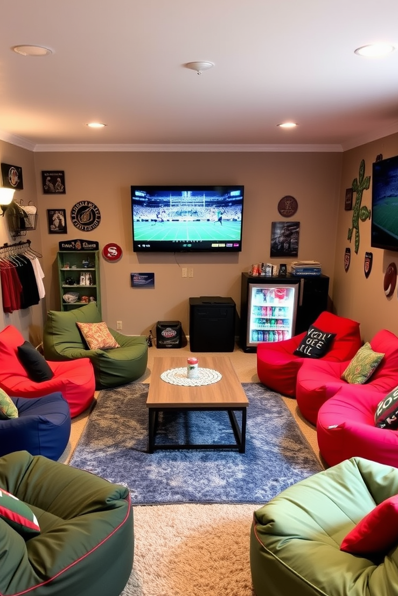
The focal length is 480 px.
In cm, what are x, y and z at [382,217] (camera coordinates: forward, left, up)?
(443, -165, 72)

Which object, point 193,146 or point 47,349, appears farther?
point 193,146

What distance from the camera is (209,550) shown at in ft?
8.26

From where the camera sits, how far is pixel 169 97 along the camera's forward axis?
3.44 metres

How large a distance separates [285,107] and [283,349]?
2.43 metres

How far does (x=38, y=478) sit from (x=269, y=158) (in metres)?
4.91

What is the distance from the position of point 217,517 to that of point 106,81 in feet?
8.94

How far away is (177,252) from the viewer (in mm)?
6398

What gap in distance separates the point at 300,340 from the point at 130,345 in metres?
1.88

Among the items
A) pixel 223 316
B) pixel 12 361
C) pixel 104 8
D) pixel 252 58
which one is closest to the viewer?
pixel 104 8

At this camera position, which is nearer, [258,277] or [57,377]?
[57,377]

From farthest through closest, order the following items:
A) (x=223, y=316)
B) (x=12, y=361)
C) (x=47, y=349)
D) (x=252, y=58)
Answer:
(x=223, y=316), (x=47, y=349), (x=12, y=361), (x=252, y=58)

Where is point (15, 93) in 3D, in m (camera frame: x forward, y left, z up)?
(3.30, 1.23, 1.36)

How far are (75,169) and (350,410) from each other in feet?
14.8

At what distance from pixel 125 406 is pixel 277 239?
3186mm

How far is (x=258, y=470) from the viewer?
3337 mm

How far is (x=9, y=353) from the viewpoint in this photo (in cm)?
415

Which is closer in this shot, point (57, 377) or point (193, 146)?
point (57, 377)

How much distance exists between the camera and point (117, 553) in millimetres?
2126

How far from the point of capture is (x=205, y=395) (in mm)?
3590

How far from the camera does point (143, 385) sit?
4.95 metres

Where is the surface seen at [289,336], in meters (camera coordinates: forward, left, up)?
(6.13, -1.15, -0.50)

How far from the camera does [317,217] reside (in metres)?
6.37
